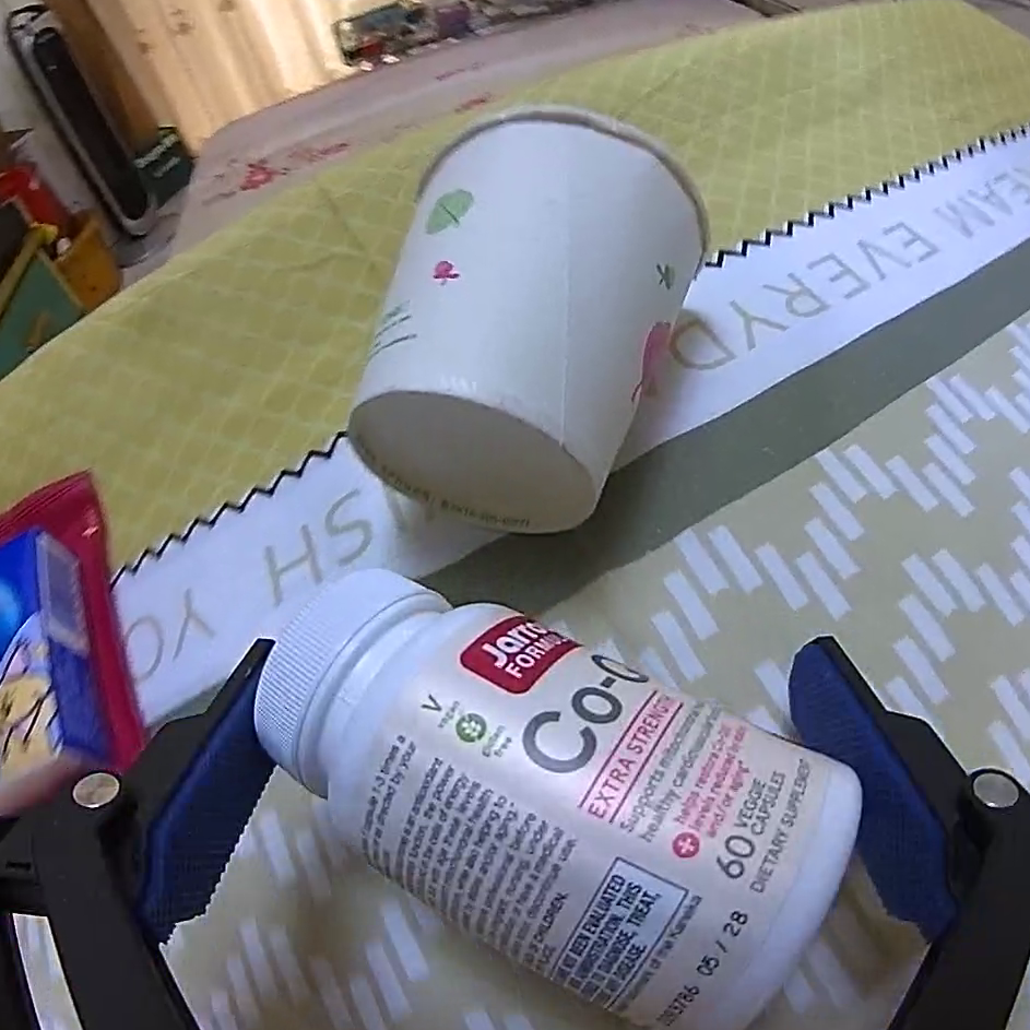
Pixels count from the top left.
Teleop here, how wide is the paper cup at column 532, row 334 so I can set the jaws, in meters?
approximately 0.050 m
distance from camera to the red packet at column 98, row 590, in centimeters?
approximately 14.8 cm
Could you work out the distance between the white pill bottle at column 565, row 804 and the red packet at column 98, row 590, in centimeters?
approximately 14.0 cm
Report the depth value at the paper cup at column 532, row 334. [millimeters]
approximately 107 mm
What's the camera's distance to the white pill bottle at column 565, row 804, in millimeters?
approximately 73 mm
